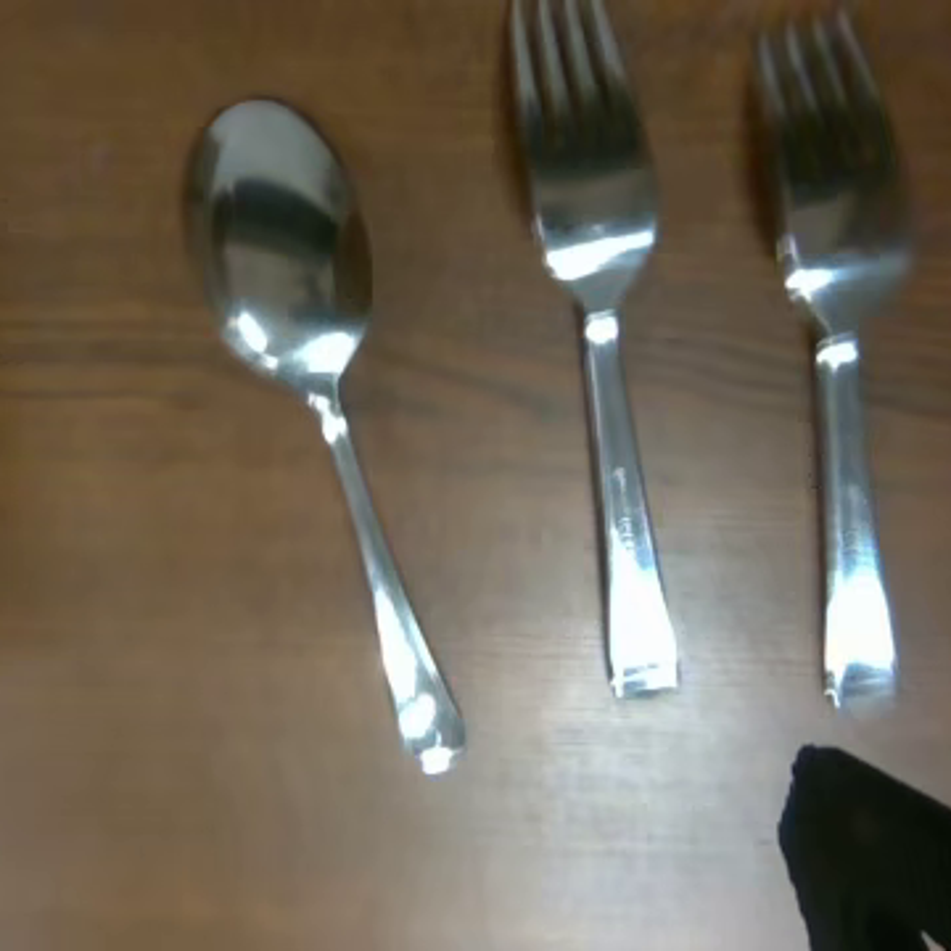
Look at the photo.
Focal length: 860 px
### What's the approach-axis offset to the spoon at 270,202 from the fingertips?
13.9 centimeters.

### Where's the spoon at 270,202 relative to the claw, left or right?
Left.

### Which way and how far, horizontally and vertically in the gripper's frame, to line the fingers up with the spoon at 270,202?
Left 2.3 centimeters, up 4.5 centimeters.

